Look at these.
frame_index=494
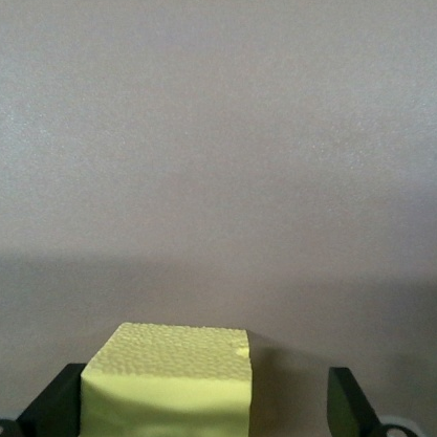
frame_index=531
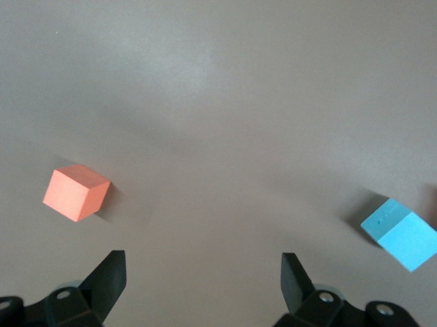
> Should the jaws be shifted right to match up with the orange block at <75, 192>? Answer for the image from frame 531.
No
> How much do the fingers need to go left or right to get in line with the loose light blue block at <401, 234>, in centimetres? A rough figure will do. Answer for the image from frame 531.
Right 24 cm
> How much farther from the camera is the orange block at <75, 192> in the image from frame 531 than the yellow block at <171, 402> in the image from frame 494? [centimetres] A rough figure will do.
26 cm
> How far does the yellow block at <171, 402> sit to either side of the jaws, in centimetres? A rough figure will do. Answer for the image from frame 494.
Left 1 cm
